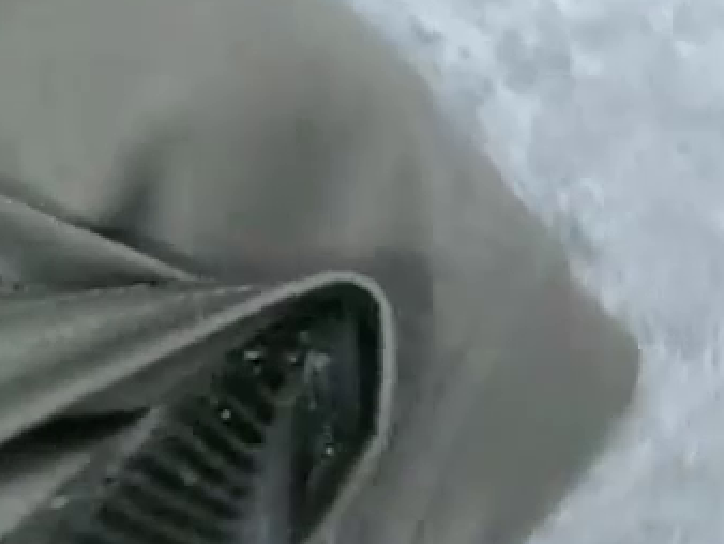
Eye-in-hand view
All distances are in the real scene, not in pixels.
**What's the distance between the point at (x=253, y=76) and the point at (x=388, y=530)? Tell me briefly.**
That's roughly 0.076 metres.

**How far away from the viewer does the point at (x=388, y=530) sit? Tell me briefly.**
Somewhere near 0.161 metres.

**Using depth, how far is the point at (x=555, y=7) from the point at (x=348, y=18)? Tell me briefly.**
Close to 0.039 metres.

